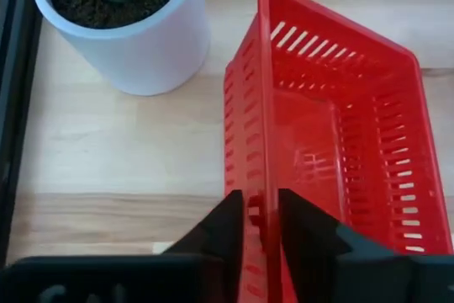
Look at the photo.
The gap between the jaw tips and the red basket near x=342, y=142 is about 11.9 cm.
